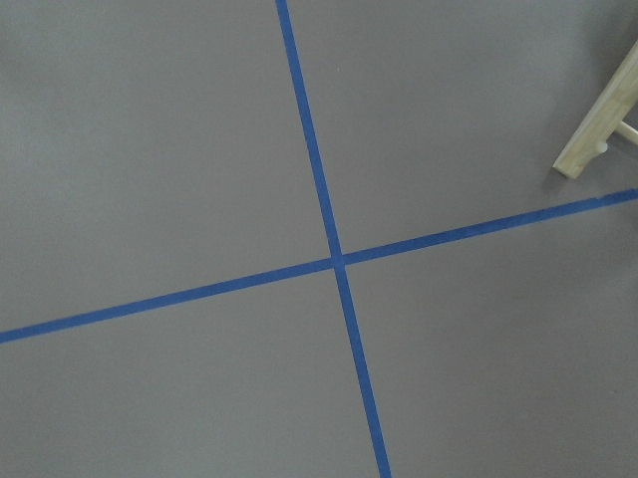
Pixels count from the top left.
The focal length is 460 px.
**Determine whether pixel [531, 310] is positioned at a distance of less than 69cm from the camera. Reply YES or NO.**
YES

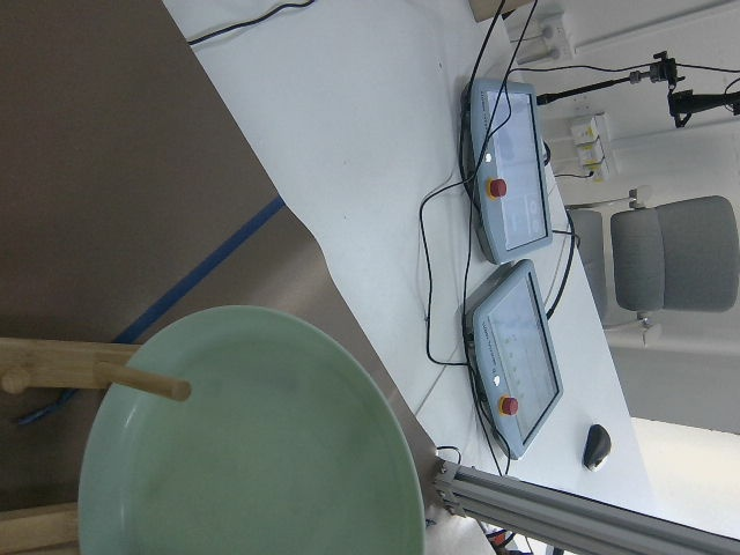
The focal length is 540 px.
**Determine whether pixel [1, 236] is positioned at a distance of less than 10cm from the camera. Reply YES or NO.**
NO

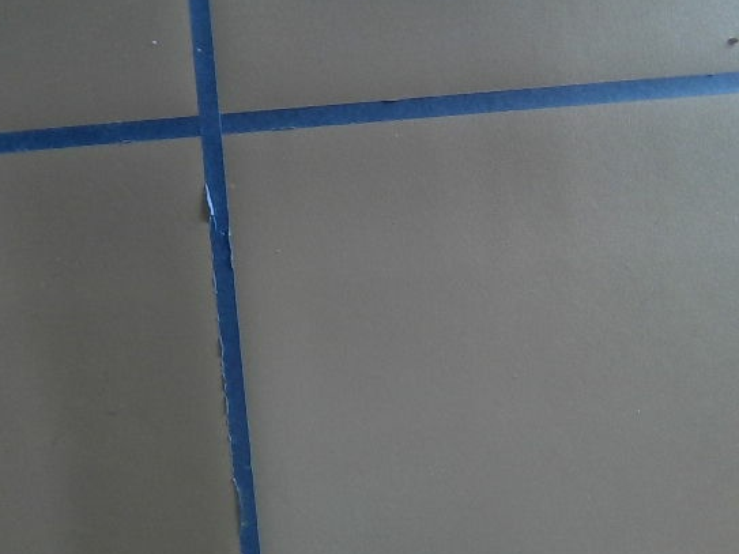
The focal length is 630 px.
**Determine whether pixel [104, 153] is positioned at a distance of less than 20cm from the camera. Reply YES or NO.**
NO

